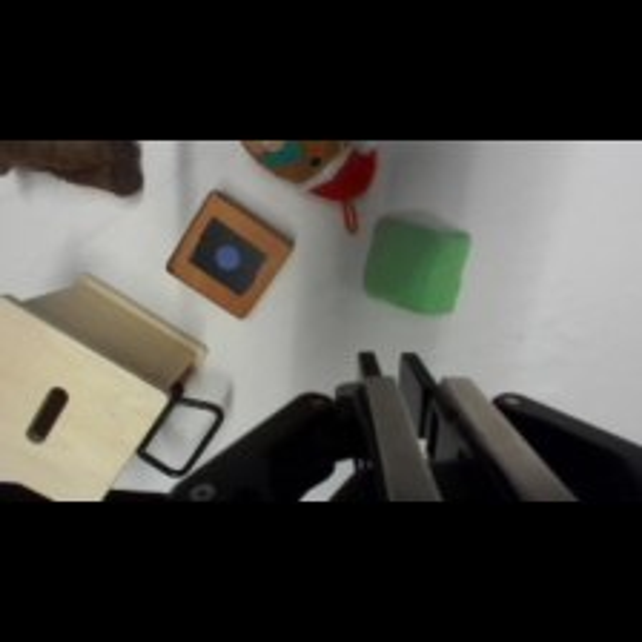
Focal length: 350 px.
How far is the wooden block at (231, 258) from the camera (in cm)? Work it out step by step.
Real size ≈ 8.6 cm
Opposite edges: (190, 230), (268, 283)
Size in the image = sqrt((268 - 190)^2 + (283 - 230)^2) = 94 px
Depth = focal length * real size / size in the image = 350 * 8.6 / 94 = 32.0 cm
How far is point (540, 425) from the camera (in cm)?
9.9
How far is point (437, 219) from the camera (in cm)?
35.3
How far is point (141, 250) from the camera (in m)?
0.360
